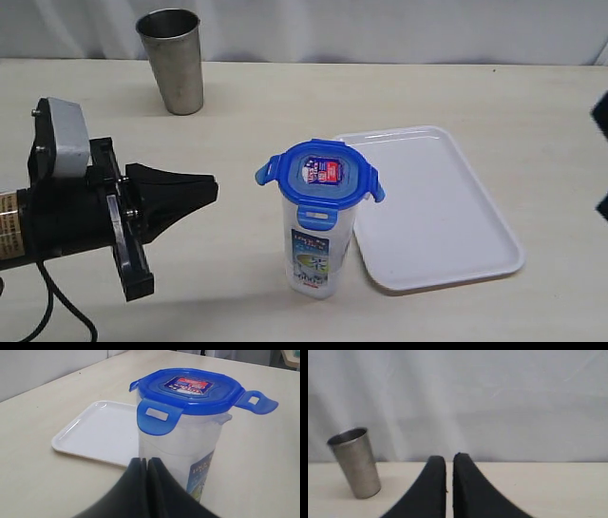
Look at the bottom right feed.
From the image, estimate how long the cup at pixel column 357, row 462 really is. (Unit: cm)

about 16.3 cm

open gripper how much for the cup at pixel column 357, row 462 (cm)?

about 7.3 cm

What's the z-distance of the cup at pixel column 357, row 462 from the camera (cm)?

about 63.7 cm

